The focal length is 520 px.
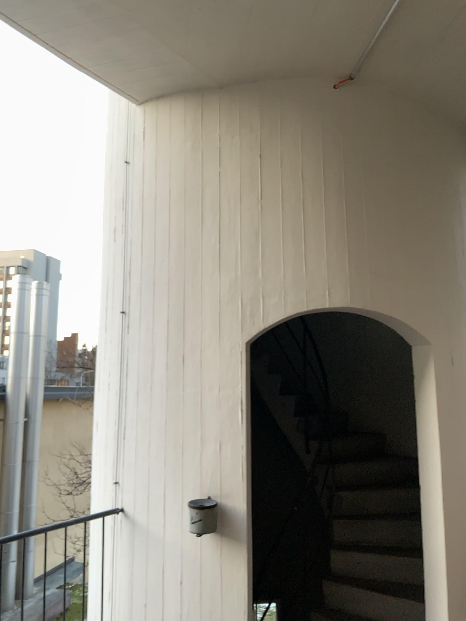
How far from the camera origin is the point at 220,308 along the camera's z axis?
295 centimetres

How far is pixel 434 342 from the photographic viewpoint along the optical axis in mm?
3029

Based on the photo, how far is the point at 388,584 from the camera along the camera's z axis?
3.66 meters

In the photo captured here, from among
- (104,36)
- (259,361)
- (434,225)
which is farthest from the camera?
(259,361)

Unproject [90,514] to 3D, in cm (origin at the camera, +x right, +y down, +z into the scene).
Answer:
(-81, 121, 298)

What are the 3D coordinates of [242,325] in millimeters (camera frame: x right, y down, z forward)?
(59, 118, 2883)

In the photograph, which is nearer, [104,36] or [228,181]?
[104,36]

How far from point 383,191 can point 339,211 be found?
12.6 inches

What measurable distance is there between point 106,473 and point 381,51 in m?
2.92

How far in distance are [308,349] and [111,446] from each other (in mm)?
2003

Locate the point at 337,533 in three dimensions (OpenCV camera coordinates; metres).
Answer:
(0.82, 1.79, 4.03)

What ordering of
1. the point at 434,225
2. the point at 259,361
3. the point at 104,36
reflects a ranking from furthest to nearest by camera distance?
the point at 259,361, the point at 434,225, the point at 104,36

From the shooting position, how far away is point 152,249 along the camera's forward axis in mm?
3244

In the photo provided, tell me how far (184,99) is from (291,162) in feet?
2.73

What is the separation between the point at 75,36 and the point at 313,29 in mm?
1259

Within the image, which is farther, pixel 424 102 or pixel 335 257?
pixel 424 102

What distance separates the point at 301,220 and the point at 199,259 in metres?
0.63

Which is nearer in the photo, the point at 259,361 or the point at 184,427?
the point at 184,427

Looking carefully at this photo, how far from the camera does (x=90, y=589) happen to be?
125 inches

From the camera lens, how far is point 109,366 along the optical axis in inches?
136

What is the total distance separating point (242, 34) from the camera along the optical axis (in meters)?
2.65

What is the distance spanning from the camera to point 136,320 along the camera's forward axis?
3.27 m

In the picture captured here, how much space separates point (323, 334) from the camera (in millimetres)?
4832
